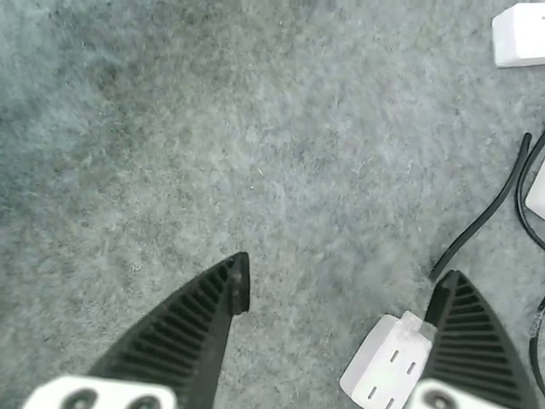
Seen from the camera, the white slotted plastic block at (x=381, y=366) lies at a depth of 20.3 centimetres.
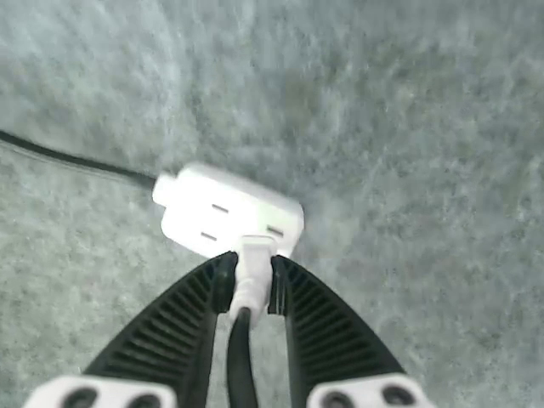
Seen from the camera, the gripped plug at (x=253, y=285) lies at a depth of 11.1 centimetres.
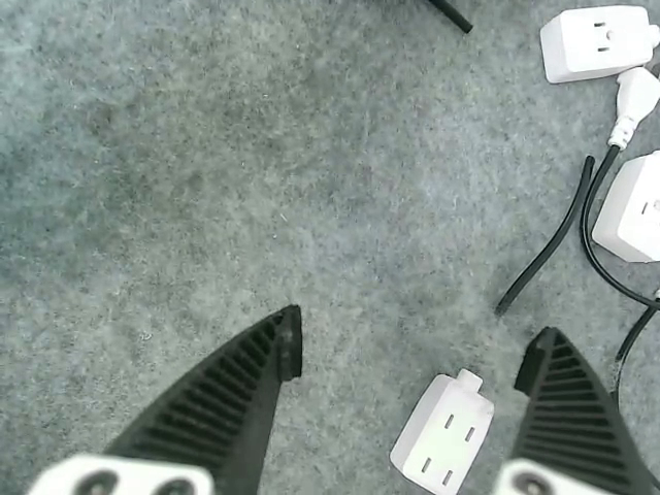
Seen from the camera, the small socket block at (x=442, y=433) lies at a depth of 21.4 centimetres.
